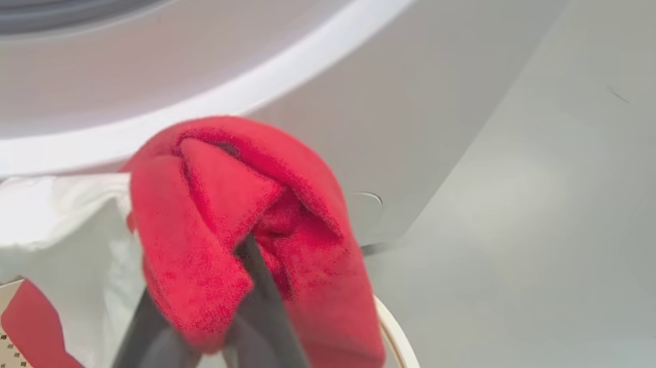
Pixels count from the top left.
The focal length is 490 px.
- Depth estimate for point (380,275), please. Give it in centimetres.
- approximately 48.9 cm
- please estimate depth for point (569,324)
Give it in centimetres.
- approximately 51.4 cm
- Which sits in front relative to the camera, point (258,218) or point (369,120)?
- point (258,218)
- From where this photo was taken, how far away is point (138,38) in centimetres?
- approximately 20.8 cm
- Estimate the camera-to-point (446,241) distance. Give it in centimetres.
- approximately 53.6 cm
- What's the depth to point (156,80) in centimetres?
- approximately 23.1 cm
